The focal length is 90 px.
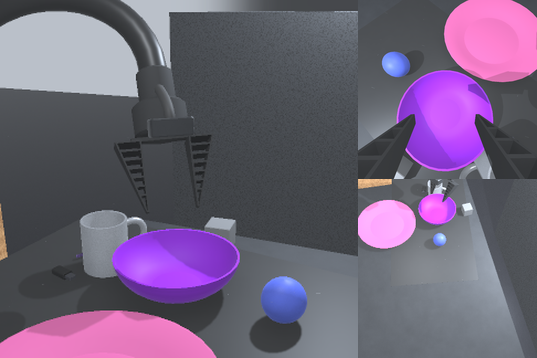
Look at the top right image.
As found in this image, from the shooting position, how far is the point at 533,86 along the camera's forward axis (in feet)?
0.743

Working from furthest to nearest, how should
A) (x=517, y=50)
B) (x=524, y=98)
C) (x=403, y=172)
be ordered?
(x=517, y=50) > (x=524, y=98) > (x=403, y=172)

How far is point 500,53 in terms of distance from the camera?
24.3cm

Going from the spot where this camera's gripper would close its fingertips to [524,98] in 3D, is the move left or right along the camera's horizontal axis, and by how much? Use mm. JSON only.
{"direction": "right", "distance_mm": 193}

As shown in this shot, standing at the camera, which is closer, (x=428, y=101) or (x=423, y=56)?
(x=428, y=101)

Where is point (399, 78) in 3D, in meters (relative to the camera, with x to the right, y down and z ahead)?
(-0.124, -0.029, 0.230)

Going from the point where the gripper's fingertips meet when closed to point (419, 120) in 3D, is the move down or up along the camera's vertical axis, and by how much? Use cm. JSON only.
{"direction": "down", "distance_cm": 3.6}

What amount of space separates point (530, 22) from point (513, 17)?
49 millimetres

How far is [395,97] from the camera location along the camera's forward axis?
0.717ft

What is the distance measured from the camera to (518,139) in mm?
198

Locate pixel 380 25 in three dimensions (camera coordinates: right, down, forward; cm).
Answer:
(-20.2, -19.1, 26.8)

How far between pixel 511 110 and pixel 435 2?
0.393 meters

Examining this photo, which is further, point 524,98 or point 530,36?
point 530,36

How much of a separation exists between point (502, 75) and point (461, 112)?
13.2cm

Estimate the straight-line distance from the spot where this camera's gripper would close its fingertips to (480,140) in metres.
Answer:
0.112

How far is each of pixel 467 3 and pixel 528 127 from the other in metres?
0.368

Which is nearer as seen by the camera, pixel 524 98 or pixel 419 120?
pixel 419 120

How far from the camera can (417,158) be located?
148mm

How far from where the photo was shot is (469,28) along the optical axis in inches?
10.31

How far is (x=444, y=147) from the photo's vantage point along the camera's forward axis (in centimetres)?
17.9

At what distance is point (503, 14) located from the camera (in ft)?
0.879

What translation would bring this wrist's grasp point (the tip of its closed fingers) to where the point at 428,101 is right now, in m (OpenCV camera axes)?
(-0.044, -0.003, 0.114)

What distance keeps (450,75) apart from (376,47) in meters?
0.231

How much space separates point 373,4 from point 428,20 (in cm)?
19.0

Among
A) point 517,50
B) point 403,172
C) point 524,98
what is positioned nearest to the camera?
point 403,172

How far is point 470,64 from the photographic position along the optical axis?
22.5 centimetres

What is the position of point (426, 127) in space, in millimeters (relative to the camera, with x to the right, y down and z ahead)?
(-47, 83, 197)
